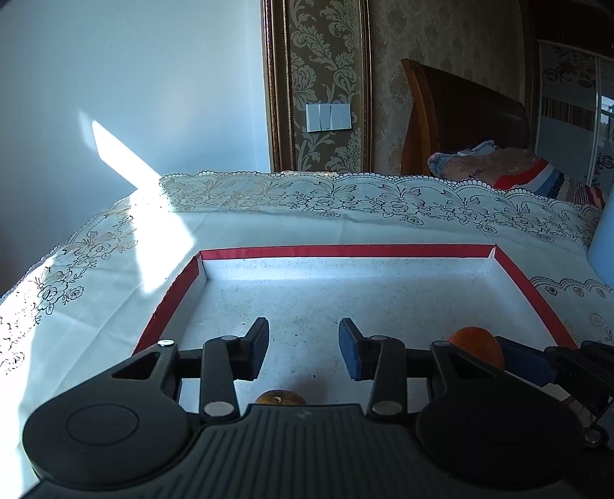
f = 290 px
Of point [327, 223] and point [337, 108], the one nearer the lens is point [327, 223].
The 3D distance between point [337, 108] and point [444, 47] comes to 0.85m.
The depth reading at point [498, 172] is 0.94m.
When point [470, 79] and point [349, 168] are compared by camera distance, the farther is point [470, 79].
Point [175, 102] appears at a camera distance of 0.65m.
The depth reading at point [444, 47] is 1.03m.
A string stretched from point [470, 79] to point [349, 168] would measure 1.13m.
